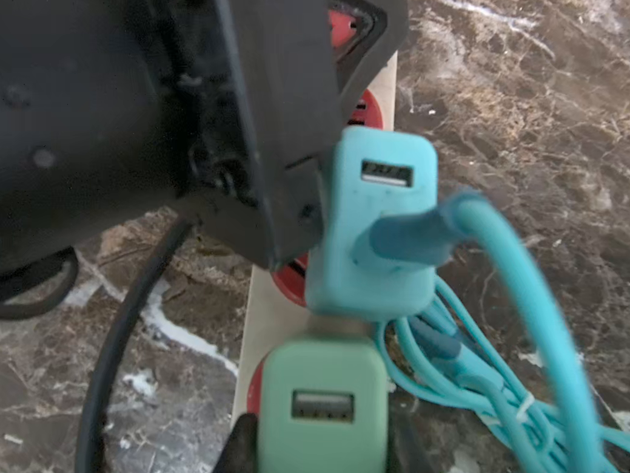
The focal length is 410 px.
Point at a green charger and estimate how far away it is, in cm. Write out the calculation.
Location: (321, 471)
Opposite edges: (255, 453), (386, 454)
Apparent size = √((386 − 255)² + (454 − 453)²) = 131 px
True size ≈ 2.5 cm
Distance from the camera = focal length × true size ÷ apparent size = 410 × 2.5 ÷ 131 = 7.8 cm
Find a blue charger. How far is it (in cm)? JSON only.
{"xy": [362, 230], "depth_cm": 9.1}
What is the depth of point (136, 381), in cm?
15.5
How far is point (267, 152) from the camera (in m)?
0.07
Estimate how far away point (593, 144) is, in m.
0.18
